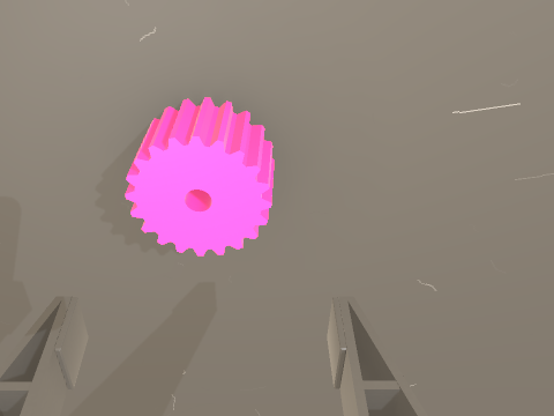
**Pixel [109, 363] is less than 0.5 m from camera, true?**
Yep.

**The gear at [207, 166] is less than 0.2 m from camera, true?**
Yep.

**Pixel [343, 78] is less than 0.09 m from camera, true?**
Nope.

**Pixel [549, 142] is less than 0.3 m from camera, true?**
Yep.

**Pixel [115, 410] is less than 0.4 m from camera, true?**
Yep.

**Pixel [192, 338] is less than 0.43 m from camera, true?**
Yep.

